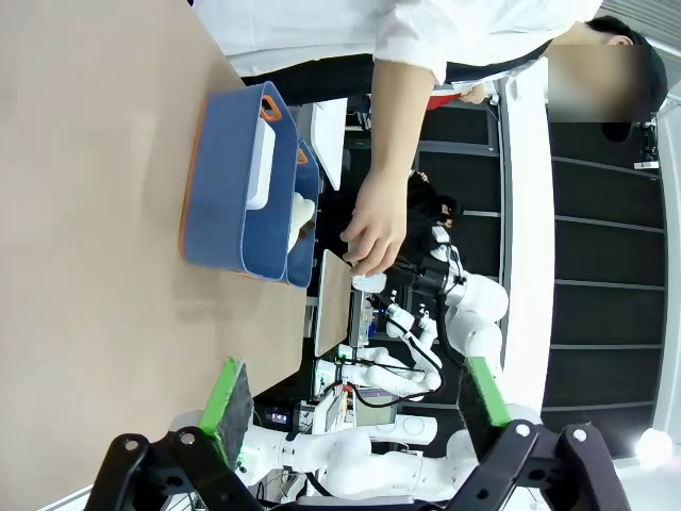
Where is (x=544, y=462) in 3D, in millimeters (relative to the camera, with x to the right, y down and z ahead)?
(54, 53, 82)

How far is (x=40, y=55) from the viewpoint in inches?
8.48

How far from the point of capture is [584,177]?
3982mm

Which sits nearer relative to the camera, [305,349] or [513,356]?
[305,349]

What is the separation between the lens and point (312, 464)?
0.895 meters

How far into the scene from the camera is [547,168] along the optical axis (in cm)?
402.8

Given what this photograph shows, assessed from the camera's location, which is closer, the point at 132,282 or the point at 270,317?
the point at 132,282

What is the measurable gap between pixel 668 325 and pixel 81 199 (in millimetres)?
5639

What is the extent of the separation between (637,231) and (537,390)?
2366mm

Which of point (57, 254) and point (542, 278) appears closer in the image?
point (57, 254)

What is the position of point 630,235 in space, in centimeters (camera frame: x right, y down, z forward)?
(360.7, -31.7, 383.0)

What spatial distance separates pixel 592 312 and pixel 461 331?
4088 mm

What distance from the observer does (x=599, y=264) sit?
3.878 m

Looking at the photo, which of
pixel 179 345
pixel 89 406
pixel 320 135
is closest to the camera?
pixel 89 406

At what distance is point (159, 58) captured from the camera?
1.259 ft

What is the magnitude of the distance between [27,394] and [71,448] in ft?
0.264

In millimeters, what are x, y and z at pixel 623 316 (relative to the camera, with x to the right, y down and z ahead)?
(3457, 676, 3789)

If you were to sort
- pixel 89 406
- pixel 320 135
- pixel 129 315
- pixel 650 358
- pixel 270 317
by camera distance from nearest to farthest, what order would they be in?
1. pixel 89 406
2. pixel 129 315
3. pixel 270 317
4. pixel 320 135
5. pixel 650 358

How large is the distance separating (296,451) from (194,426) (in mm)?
931

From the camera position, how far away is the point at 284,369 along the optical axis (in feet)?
3.287

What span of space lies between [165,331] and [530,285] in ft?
13.851

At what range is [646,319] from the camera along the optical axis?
12.225ft

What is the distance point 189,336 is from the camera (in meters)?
0.515
